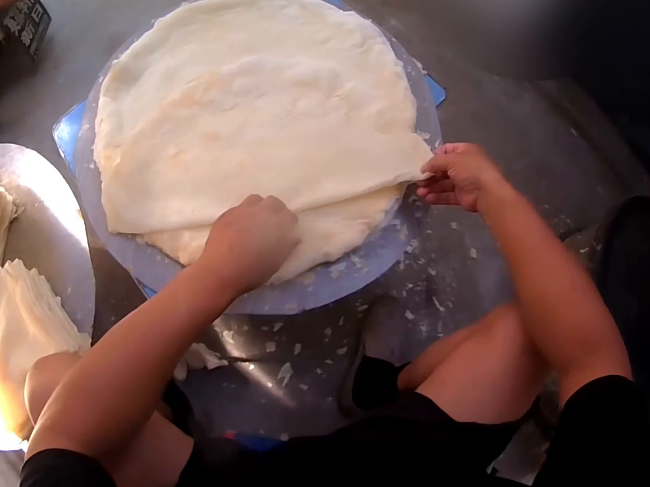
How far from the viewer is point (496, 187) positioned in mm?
412

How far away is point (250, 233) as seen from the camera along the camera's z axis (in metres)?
0.399

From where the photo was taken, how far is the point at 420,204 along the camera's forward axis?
0.565 meters

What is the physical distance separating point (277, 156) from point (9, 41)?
99.6 centimetres

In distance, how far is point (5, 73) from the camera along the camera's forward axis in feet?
2.410

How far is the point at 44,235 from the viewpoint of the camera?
0.510m

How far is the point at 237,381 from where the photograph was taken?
74.8cm

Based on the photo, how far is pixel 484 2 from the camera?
1083mm

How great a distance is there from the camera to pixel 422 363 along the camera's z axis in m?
0.545

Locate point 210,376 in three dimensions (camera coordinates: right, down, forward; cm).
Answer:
(-22.9, 28.4, 72.4)

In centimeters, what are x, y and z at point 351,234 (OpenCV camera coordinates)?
(3.5, -1.2, 50.5)

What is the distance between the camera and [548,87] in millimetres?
1091

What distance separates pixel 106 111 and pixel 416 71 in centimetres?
54.9

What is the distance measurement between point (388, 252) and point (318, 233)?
12.4 cm

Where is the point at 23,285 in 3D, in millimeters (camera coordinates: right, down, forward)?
(-412, 80, 400)
